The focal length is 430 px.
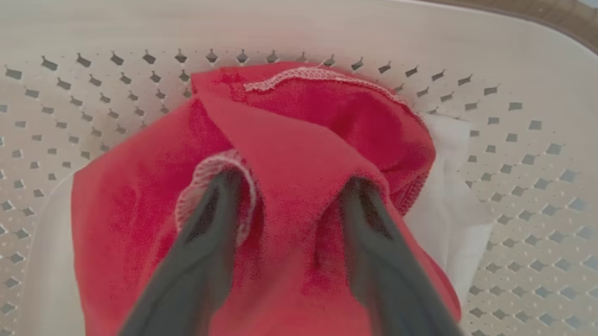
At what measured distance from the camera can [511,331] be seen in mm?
191

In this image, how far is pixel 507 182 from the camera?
0.181m

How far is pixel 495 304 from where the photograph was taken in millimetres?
198

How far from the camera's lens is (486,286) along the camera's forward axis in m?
0.202

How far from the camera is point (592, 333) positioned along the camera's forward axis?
15.9 cm

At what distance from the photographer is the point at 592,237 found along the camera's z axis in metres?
0.158

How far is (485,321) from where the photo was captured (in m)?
0.203
